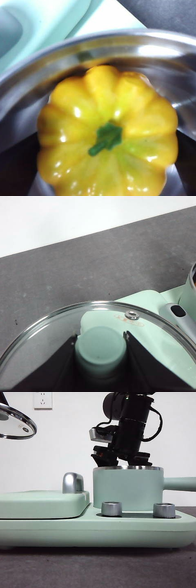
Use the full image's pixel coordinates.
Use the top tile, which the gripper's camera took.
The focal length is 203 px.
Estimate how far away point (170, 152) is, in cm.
9.0
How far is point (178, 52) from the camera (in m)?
0.09
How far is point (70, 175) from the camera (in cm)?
8.3
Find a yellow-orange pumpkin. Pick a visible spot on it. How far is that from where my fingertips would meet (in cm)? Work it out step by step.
Where the fingertips would meet: at (108, 135), depth ≈ 12.3 cm
Yellow-orange pumpkin: at (107, 132), depth ≈ 8.9 cm
Forward = object depth - fingertip depth = 8.9 - 12.3 = -3.4 cm
Right of the fingertips ≈ -0.1 cm
Down from the fingertips ≈ -1.0 cm
Distance = √(forward² + right² + down²) = √((-3.4)² + (-0.1)² + (-1.0)²) = 3.5 cm
